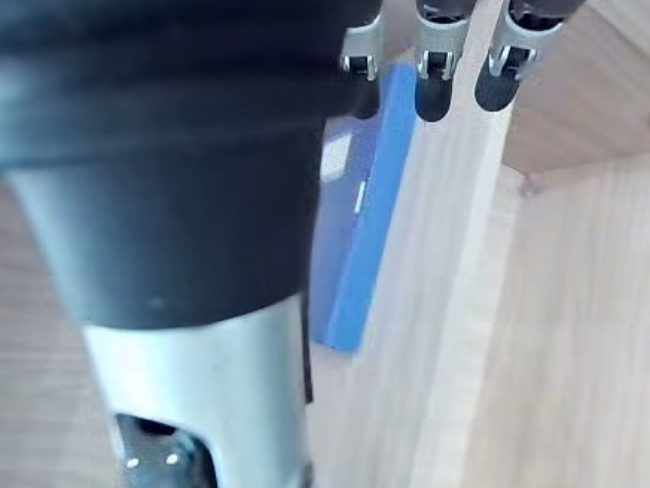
the point at column 298, row 100 depth: 6 cm
the point at column 629, row 131 depth: 55 cm
the point at column 48, row 70 distance from viewpoint: 5 cm
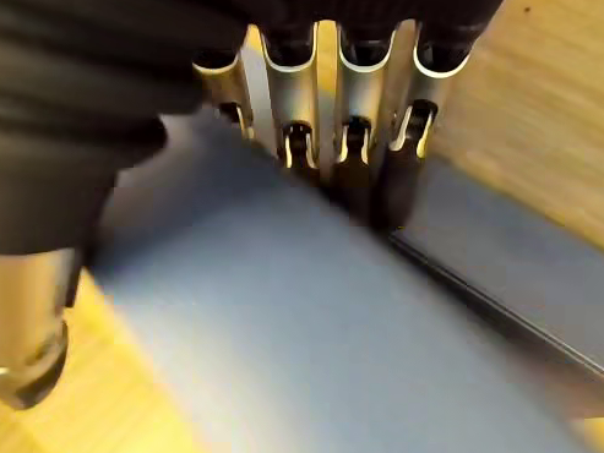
the blue-grey folder at column 322, row 378 depth: 8 cm
the point at column 480, row 118 depth: 15 cm
the point at column 534, row 331 distance from viewpoint: 12 cm
